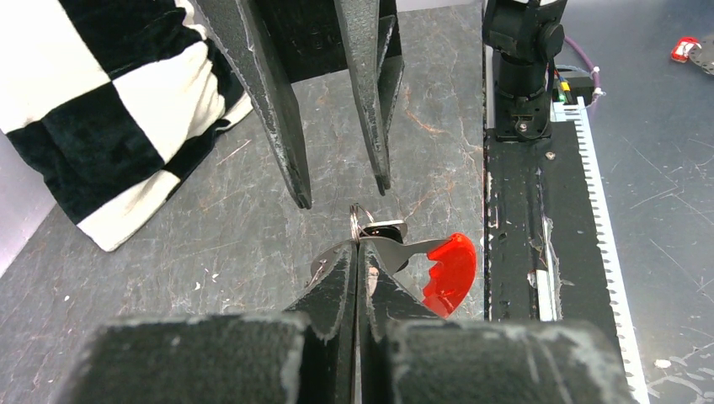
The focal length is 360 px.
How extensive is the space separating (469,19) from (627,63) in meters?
0.272

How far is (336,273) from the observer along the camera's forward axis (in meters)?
0.107

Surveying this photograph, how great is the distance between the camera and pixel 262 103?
13.0 cm

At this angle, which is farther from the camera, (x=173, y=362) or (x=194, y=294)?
(x=194, y=294)

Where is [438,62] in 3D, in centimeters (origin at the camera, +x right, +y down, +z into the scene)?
(12.8, -23.9, 61.5)

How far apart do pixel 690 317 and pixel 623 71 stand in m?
0.352

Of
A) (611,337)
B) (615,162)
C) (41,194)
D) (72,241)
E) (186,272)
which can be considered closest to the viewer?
(611,337)

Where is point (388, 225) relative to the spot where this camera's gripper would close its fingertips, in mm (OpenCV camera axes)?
(14, -8, 16)

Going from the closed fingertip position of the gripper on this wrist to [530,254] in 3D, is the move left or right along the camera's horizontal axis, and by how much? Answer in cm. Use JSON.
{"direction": "right", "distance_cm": 18.5}

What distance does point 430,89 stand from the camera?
1.903 ft

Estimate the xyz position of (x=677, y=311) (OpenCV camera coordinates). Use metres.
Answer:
(0.291, 0.100, 0.333)

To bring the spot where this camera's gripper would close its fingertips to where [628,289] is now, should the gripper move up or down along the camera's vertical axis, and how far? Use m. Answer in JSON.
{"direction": "down", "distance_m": 0.066}

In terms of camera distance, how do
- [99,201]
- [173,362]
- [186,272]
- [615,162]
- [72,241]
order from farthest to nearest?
[72,241], [99,201], [186,272], [615,162], [173,362]

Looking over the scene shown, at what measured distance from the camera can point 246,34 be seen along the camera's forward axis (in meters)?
0.126

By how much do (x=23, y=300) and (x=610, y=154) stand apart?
813mm

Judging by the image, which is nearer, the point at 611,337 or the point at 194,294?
the point at 611,337

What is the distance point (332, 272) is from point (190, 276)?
1.417 feet

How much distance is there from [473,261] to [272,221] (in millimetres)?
360

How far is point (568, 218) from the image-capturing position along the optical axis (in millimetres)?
407

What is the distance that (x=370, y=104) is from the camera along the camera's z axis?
0.128 meters

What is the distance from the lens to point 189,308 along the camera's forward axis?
17.67 inches

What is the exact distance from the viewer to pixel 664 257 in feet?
1.190

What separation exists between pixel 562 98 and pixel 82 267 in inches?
28.80

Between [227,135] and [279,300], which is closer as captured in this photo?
[279,300]

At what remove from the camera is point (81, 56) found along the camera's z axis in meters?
0.484

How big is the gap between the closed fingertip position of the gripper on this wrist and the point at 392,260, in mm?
22

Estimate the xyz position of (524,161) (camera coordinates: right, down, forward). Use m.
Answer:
(0.207, -0.054, 0.464)
